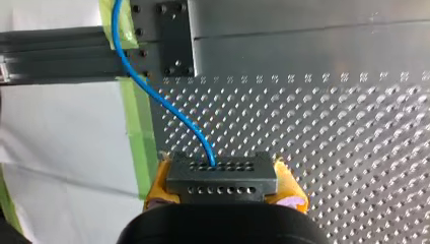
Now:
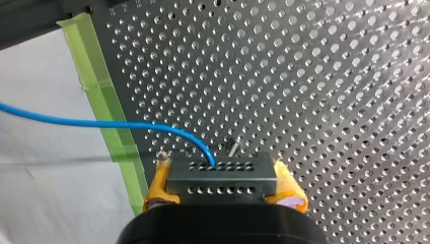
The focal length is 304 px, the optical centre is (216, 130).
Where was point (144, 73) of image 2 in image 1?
[183, 136]
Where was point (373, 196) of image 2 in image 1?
out of view
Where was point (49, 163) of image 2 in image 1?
[83, 184]
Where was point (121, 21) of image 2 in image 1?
[171, 90]
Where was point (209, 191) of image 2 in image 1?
moved
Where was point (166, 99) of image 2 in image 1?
hidden
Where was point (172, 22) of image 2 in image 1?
[216, 103]
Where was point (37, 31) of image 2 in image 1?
[96, 77]
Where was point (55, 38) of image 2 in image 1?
[111, 88]
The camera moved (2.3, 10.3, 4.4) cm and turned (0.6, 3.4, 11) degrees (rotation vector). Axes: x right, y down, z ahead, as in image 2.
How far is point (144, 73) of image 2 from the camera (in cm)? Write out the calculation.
In image 1: (183, 136)
Lens distortion: small
Corrected for the turn = (183, 136) rotated by (-0.6, -3.4, -11) degrees = (167, 147)
Shift in y = 147 - 73 = 74 px
Pixels from centre = 147 - 130 = 17 px
Depth = (focal length * move down - pixels from centre * move ahead) / shift = (304 * 10.3 - 17 * 4.4) / 74 = (3131.2 - 74.8) / 74 = 3056.4 / 74 = 41.3 cm
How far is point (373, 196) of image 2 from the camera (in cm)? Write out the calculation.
In image 1: out of view, so can't triangulate
Estimated depth ~ 39.1 cm
